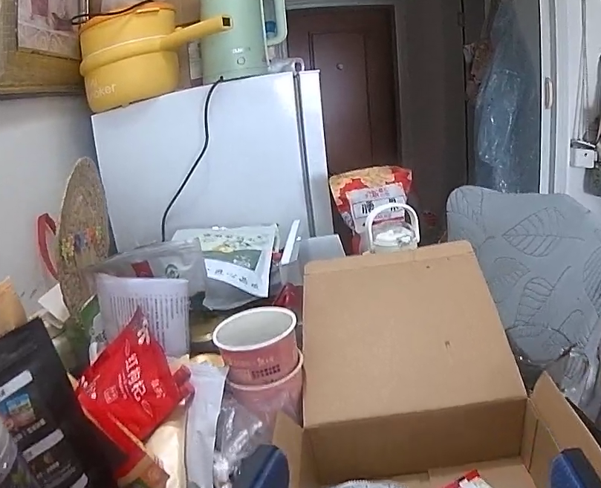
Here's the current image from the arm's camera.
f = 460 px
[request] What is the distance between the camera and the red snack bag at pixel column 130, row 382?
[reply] 48.7 centimeters
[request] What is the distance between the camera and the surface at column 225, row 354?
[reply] 43.1 centimeters
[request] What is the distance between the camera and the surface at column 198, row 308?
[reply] 61.0 centimeters
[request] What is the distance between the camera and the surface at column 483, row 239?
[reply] 81.9 centimeters
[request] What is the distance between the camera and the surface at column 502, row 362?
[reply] 43.2 centimeters
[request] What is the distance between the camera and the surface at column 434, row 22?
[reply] 294.3 centimeters
